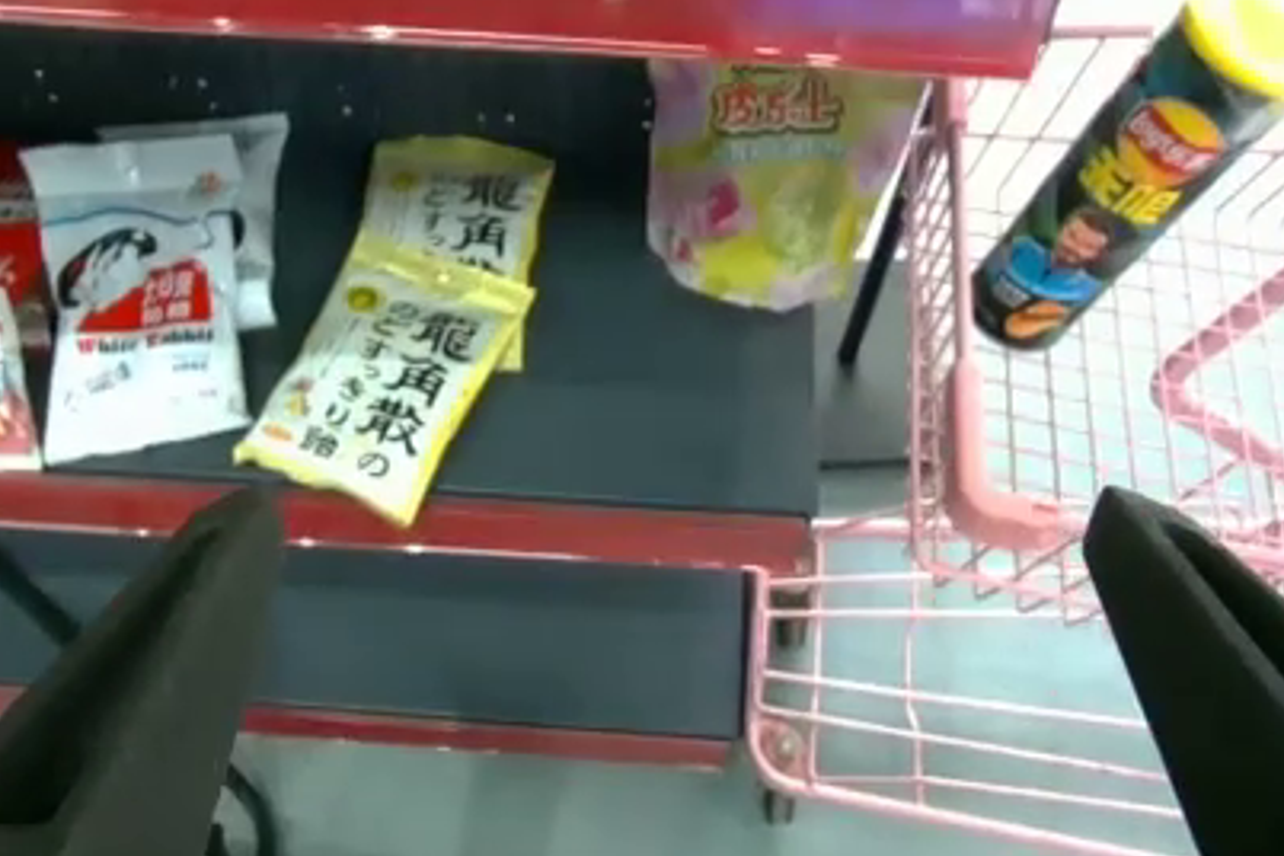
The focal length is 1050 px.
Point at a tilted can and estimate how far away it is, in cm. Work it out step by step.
Location: (1116, 174)
Endpoints: (1093, 121), (1181, 213)
Size in the image = sqrt((1181 - 1093)^2 + (213 - 121)^2) = 127 px
Physical size ≈ 6.2 cm
Distance = focal length * physical size / size in the image = 1050 * 6.2 / 127 = 51.3 cm
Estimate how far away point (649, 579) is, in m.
1.07
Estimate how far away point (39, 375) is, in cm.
70.2
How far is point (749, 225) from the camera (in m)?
0.69
